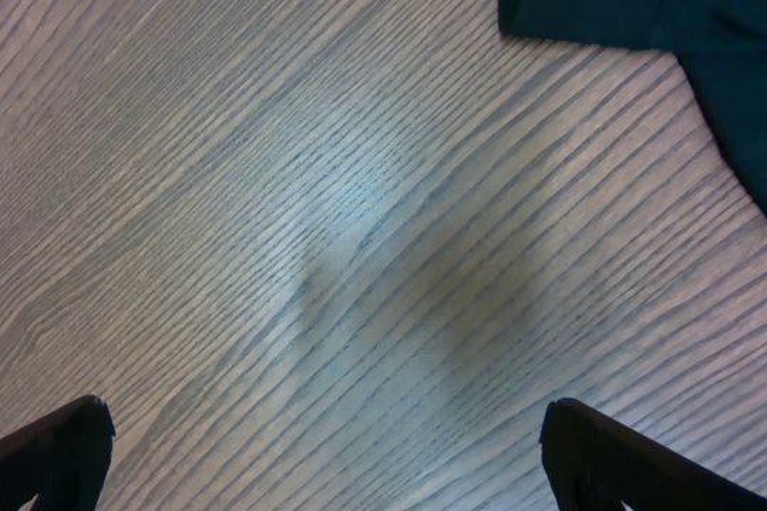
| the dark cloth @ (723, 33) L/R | right |
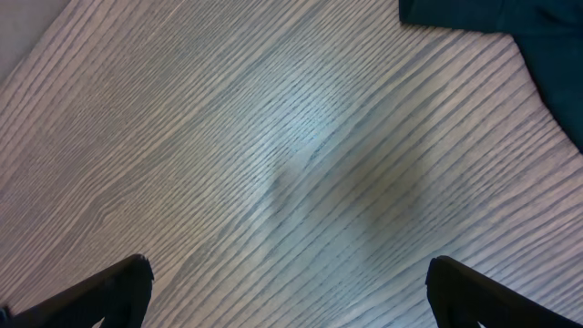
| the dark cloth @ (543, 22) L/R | right |
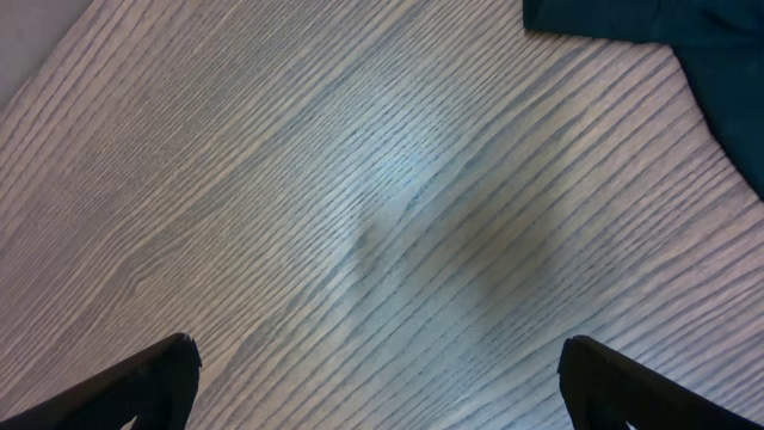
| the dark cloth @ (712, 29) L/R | right |
